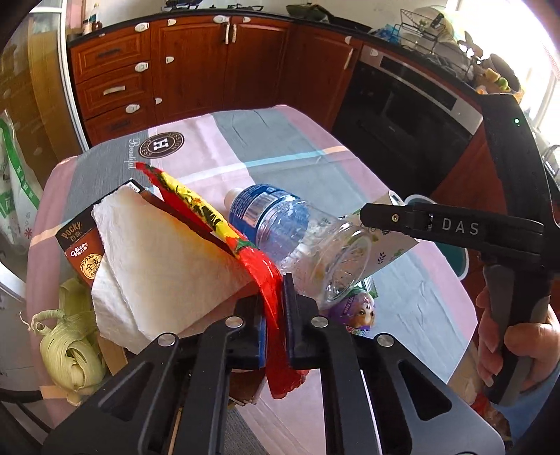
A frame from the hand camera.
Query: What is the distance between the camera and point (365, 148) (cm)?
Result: 89.6 cm
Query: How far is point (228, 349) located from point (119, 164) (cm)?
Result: 33.6 cm
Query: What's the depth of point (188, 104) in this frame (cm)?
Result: 97.6 cm
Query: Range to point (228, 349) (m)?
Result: 0.064 m
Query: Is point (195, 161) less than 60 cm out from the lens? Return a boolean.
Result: true
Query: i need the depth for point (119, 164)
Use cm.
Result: 26.5 cm
